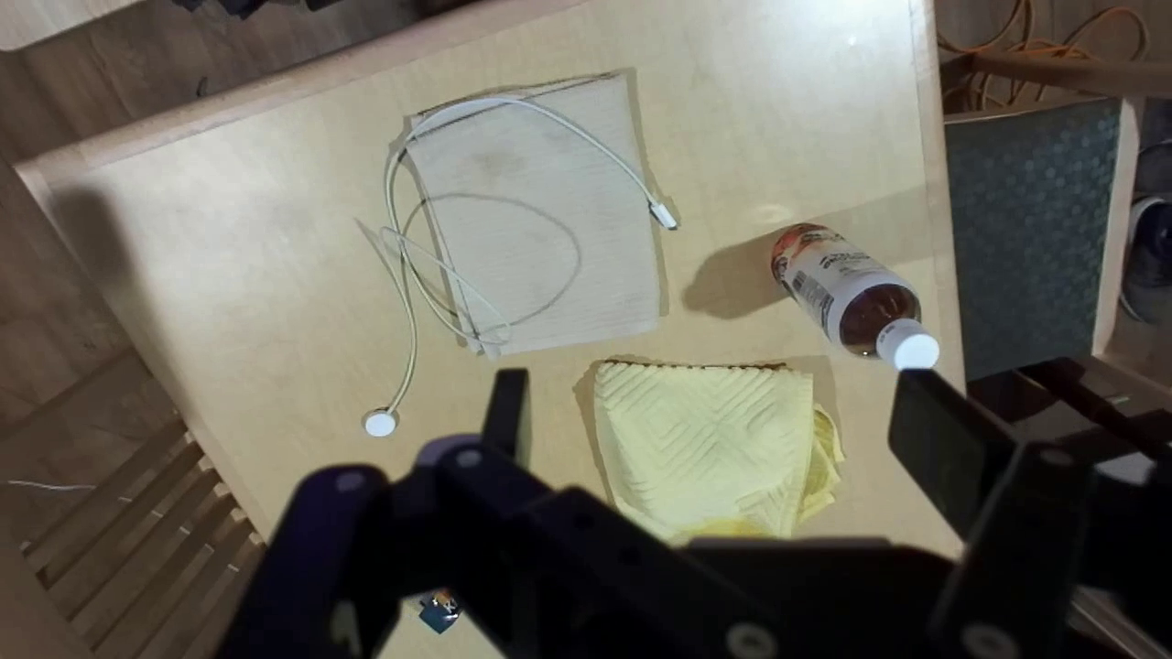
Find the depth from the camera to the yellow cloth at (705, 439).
around 63.5 cm
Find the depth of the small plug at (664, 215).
around 58.1 cm
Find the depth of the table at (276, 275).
around 60.1 cm
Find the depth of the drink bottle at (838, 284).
around 48.8 cm
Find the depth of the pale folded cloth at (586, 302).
around 60.9 cm
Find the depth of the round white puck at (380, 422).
around 65.7 cm
